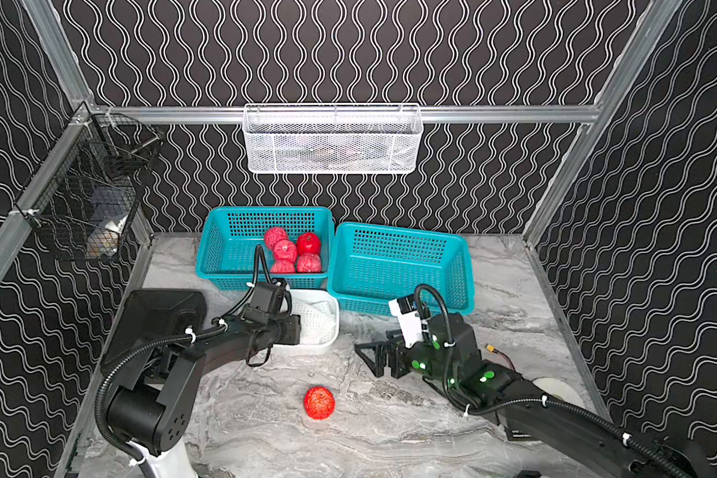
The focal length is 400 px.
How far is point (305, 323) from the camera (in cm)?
96.9
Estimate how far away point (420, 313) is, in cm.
71.2
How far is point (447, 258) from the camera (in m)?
1.118
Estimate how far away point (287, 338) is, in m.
0.880
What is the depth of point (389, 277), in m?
1.134
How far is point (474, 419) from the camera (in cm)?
88.1
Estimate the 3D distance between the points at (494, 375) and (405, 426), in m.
0.317
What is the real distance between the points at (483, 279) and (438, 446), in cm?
49.7
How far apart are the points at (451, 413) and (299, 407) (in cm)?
33.6
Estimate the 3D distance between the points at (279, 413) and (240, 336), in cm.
30.8
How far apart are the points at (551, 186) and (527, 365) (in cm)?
51.1
